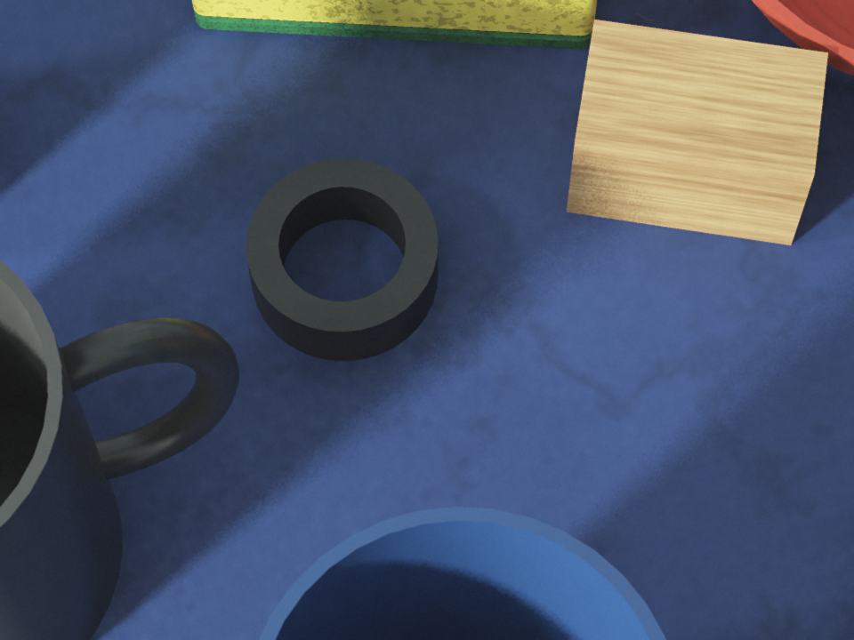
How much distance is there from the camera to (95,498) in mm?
526

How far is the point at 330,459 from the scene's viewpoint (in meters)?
0.579

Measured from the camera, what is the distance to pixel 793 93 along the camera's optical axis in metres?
0.575

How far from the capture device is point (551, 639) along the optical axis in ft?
1.657

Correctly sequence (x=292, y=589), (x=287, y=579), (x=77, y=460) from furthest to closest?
(x=287, y=579), (x=77, y=460), (x=292, y=589)

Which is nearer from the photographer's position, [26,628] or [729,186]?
[26,628]

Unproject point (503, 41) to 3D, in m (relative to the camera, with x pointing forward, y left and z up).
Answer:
(0.624, -0.021, 0.075)

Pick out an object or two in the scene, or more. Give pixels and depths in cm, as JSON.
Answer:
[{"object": "mug", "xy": [74, 469], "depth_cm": 49.6}]

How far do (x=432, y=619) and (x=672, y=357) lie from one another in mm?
115

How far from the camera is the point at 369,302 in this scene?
575mm

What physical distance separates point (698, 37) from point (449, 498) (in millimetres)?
131

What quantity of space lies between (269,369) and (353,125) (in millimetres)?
73

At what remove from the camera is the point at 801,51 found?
58.0 cm

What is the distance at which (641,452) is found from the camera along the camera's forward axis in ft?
1.902

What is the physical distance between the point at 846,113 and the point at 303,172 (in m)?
0.147

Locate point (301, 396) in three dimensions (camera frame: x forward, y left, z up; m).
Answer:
(0.586, 0.032, -0.019)

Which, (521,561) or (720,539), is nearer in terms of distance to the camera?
(521,561)

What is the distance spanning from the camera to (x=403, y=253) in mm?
599
